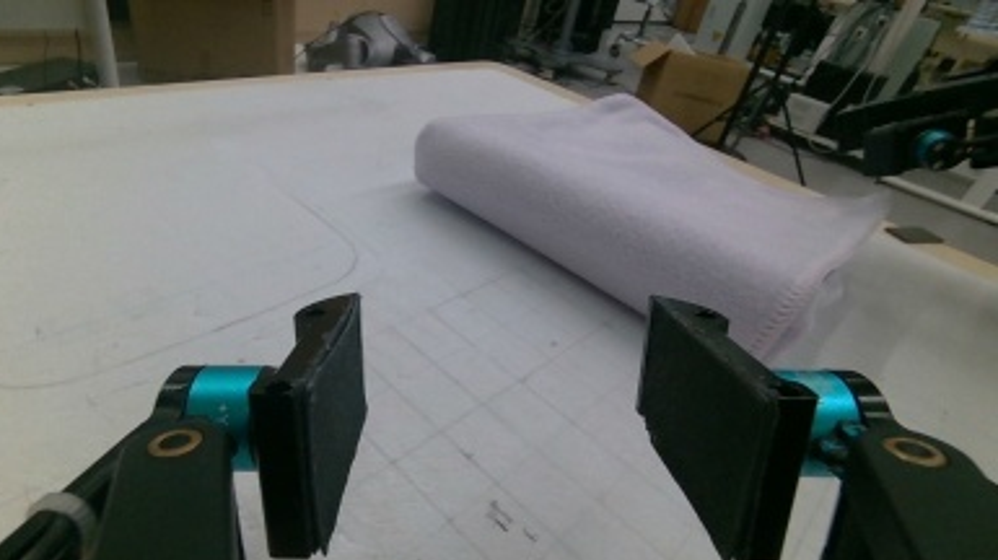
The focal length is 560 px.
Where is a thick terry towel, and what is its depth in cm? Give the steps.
Position in the image: (592, 180)
Edge pixels: (437, 120), (819, 282)
Size in the image = sqrt((819 - 437)^2 + (282 - 120)^2) = 415 px
True size ≈ 18.0 cm
Distance = focal length * true size / size in the image = 560 * 18.0 / 415 = 24.3 cm
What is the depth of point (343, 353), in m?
0.088
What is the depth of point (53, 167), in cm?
26.3
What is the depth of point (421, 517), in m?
0.151
